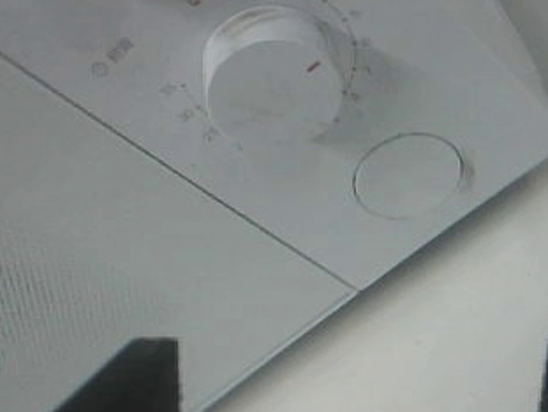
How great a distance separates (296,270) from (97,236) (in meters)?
0.065

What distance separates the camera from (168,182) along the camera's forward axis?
0.883ft

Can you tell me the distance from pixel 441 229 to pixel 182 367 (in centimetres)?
10.8

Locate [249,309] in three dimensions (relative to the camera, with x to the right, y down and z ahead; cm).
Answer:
(-0.8, 3.6, 30.9)

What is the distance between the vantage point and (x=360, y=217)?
0.284 m

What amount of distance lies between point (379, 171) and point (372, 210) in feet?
0.052

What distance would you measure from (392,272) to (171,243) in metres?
0.089

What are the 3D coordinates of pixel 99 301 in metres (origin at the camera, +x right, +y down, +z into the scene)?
(-0.057, 0.032, 0.301)

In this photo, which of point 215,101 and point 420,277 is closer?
point 215,101

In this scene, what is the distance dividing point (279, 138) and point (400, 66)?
4.1 cm

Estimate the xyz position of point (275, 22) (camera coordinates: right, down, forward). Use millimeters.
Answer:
(0, -48, 227)

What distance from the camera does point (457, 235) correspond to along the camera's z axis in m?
0.314

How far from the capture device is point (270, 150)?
263 millimetres

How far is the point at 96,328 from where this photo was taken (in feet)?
1.013

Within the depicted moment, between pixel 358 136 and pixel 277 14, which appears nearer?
pixel 277 14

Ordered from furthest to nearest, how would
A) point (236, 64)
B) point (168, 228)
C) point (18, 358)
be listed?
point (18, 358) → point (168, 228) → point (236, 64)

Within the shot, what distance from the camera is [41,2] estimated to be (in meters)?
0.228

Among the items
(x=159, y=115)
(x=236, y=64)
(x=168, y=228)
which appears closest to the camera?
(x=236, y=64)

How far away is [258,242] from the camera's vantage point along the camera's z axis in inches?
11.34

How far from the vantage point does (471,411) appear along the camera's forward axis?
0.271 metres

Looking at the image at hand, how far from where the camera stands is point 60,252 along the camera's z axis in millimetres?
285

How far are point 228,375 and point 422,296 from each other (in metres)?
0.078

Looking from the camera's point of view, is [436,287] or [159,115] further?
[436,287]
